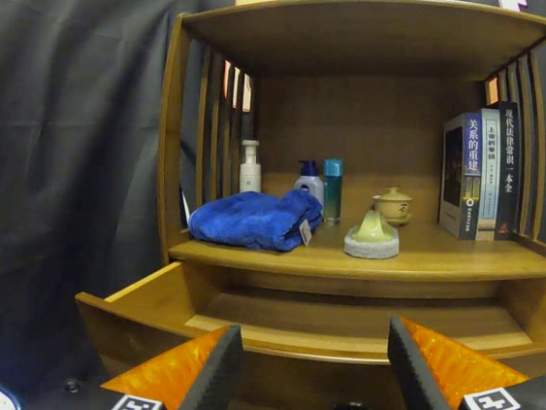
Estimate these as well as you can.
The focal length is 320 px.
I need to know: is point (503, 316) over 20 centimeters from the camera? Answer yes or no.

yes

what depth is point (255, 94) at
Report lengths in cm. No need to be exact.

It's about 72 centimeters away.

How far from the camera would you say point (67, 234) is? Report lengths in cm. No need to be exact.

It's about 79 centimeters away.

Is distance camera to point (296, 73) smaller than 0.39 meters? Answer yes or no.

no

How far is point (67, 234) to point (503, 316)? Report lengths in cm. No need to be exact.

Somewhere around 106 centimeters.

